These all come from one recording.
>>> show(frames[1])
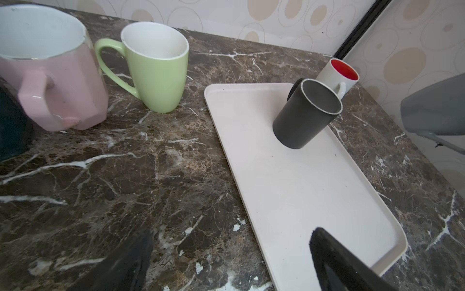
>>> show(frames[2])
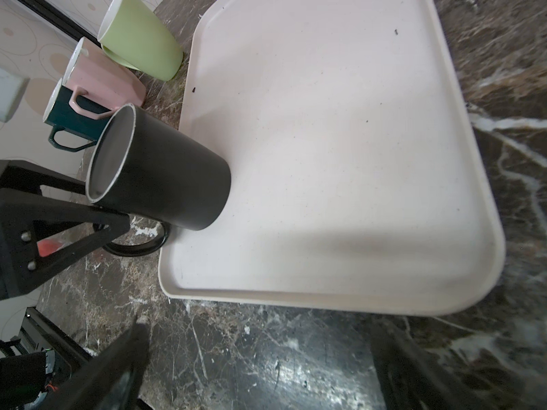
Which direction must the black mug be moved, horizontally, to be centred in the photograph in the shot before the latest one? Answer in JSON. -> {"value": "left"}
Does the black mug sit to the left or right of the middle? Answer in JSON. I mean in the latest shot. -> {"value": "left"}
